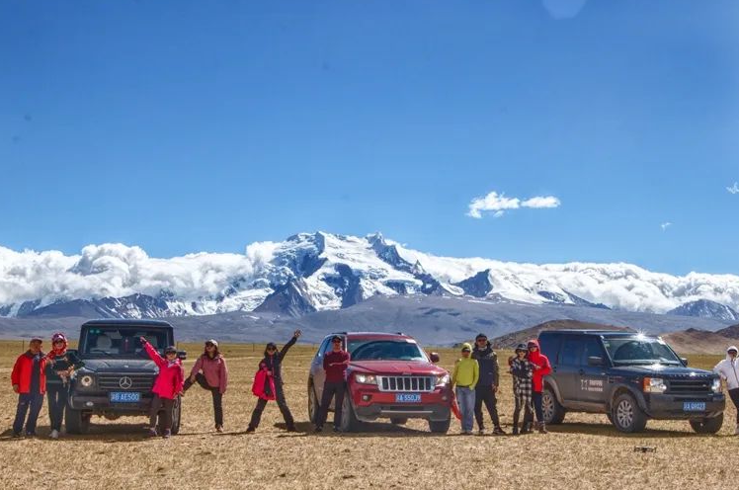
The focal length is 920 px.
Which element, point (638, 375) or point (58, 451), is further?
point (638, 375)

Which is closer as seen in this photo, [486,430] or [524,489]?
[524,489]

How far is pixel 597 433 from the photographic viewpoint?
18.5 meters

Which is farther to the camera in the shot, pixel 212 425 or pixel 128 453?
pixel 212 425

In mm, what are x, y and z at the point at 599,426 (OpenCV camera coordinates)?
(5083, 4013, 20403)

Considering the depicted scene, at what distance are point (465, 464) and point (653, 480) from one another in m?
2.67

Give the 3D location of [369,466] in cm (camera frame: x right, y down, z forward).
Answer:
(-1, 316, 1313)

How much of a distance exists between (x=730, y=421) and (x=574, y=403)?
4771 millimetres

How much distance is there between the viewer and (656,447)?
15.6 metres

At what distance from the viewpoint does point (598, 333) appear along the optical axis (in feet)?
66.3

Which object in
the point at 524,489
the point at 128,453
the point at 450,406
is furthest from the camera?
the point at 450,406

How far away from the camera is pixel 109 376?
1681 cm

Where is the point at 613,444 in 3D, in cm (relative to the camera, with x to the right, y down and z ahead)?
(427, 349, 1618)

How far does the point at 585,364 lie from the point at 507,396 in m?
12.6

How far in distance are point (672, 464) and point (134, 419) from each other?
40.1 ft

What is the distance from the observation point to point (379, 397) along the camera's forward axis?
17435mm

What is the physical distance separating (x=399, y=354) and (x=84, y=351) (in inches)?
248

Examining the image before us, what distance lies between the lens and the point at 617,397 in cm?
1874

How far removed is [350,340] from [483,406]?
8.80 m

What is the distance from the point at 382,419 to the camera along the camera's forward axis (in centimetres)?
2196

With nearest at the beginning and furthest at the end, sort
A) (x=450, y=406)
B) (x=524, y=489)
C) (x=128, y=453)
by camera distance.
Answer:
(x=524, y=489), (x=128, y=453), (x=450, y=406)

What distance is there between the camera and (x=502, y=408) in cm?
2619

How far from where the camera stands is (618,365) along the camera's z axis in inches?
757
